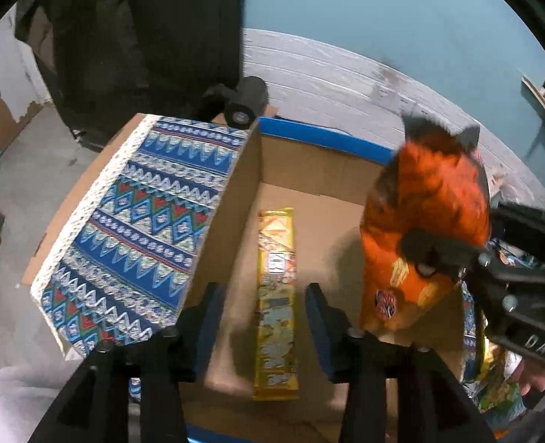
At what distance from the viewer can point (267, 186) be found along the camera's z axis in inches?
12.94

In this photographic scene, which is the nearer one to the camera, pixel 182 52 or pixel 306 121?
pixel 182 52

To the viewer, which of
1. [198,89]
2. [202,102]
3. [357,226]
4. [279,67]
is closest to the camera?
[357,226]

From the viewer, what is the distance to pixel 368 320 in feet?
0.478

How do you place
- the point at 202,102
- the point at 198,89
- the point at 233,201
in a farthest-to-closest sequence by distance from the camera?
the point at 202,102
the point at 198,89
the point at 233,201

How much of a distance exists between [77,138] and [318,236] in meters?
1.180

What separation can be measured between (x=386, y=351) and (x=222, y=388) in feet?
0.635

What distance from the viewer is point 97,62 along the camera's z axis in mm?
314

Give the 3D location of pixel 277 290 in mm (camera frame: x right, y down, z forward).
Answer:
(6, 69, 224)

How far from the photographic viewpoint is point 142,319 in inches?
8.54

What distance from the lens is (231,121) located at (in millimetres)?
738

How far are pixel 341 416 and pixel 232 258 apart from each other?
0.227m

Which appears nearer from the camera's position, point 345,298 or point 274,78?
point 345,298

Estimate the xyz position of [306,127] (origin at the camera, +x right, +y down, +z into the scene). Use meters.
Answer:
(0.039, -0.106, 0.244)

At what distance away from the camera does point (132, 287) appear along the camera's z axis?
0.783 feet

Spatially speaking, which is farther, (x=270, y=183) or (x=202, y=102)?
(x=202, y=102)

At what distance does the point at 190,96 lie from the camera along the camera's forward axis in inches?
23.15

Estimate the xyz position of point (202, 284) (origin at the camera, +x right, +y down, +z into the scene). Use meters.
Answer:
(-0.052, 0.047, 0.162)

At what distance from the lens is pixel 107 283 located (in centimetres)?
22.8

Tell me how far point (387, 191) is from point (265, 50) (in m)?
0.845

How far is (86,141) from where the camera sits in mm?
787

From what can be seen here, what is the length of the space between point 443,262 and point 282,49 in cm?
86.1

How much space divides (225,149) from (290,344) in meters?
0.296
